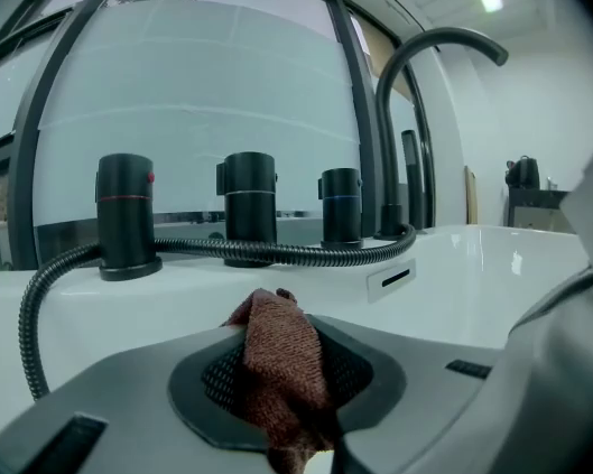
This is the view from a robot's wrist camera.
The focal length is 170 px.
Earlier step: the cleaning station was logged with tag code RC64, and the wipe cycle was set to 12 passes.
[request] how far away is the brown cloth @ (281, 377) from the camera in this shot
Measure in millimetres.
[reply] 58 mm
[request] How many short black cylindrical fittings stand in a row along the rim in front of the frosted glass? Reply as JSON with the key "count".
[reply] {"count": 3}
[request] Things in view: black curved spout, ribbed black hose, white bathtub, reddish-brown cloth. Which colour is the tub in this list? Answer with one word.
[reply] White
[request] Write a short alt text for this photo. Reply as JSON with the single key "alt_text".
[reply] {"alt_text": "A gripper holding a reddish-brown cloth beside a white bathtub with black fittings"}
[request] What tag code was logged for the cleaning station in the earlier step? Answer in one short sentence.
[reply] The cleaning station's tag code was RC64.
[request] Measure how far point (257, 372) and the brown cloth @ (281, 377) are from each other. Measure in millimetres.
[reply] 11 mm
